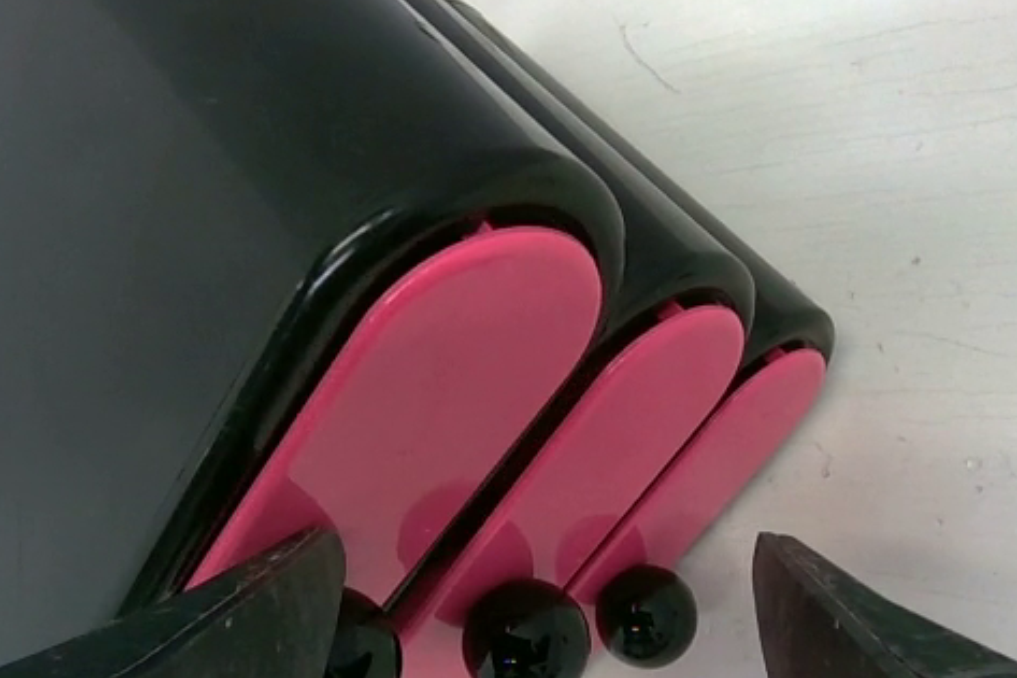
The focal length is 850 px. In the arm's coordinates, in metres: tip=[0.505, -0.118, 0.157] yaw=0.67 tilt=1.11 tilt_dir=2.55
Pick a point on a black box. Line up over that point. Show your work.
Black box: pixel (138, 255)
Going straight down, the gripper lands at: (789, 558)
Gap right in the picture: about -0.051 m
Gap up in the picture: about 0.050 m
Picture right, in the arm's axes = (cos(yaw), sin(yaw)) = (cos(0.67), sin(0.67)) = (0.784, 0.621)
Picture up, in the arm's axes = (-sin(yaw), cos(yaw)) = (-0.621, 0.784)
Move = gap right * picture right + gap up * picture up = -0.051 * (0.784, 0.621) + 0.050 * (-0.621, 0.784) = (-0.071, 0.008) m
Goal = tip + move = (0.505, -0.118) + (-0.071, 0.008) = (0.434, -0.110) m
Distance to move = sqrt((-0.071)^2 + 0.008^2) = 0.071 m
Lined up already (within 0.02 m)? 0.071 >= 0.02, so no
